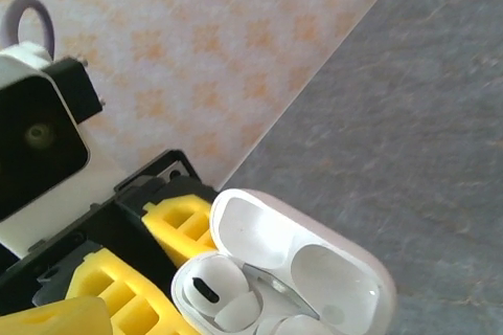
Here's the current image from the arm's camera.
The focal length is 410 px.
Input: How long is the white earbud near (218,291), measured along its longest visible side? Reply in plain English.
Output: At its longest, the white earbud near (218,291) measures roughly 0.9 inches.
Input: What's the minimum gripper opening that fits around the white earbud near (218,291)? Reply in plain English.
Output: From the image, the width of the white earbud near (218,291) is estimated at 0.6 inches.
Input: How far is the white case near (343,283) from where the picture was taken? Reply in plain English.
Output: Along the camera's viewing axis, the white case near (343,283) is 4.1 inches out.
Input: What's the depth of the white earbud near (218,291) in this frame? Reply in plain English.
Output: Seen from the camera, the white earbud near (218,291) lies at a depth of 4.2 inches.
